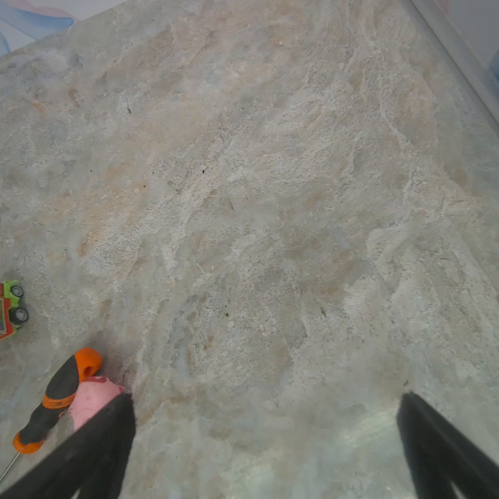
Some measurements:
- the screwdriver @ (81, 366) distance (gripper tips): 0.187 metres.
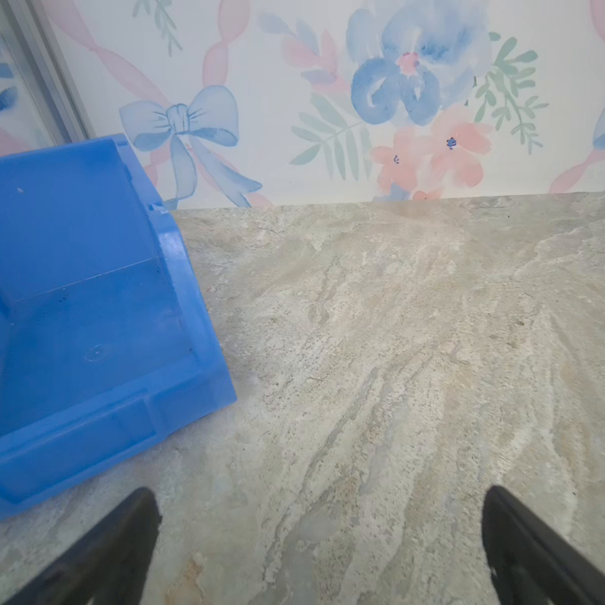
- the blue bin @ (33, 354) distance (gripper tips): 0.282 metres.
